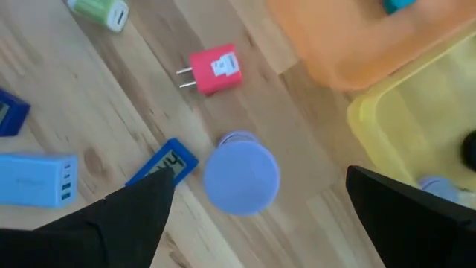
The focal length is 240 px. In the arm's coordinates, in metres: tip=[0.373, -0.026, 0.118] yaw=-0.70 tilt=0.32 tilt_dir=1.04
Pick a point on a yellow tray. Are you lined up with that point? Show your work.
Yellow tray: at (412, 116)
Spot straight below the gripper: (263, 164)
Offset right in the image ≈ 0.148 m
Offset up in the image ≈ 0.031 m
Image right, in the arm's axes = (cos(yaw), sin(yaw)) = (cos(-0.70), sin(-0.70)) = (0.765, -0.644)
Image up, in the arm's axes = (-sin(yaw), cos(yaw)) = (0.644, 0.765)
Move = offset right × image right + offset up × image up = 0.148 × (0.765, -0.644) + 0.031 × (0.644, 0.765) = (0.133, -0.072) m
Goal = tip + move = (0.373, -0.026) + (0.133, -0.072) = (0.506, -0.098) m
Distance to move = √(0.133² + (-0.072)²) = 0.151 m
Lined up (within 0.02 m)? 0.151 ≥ 0.02, so no
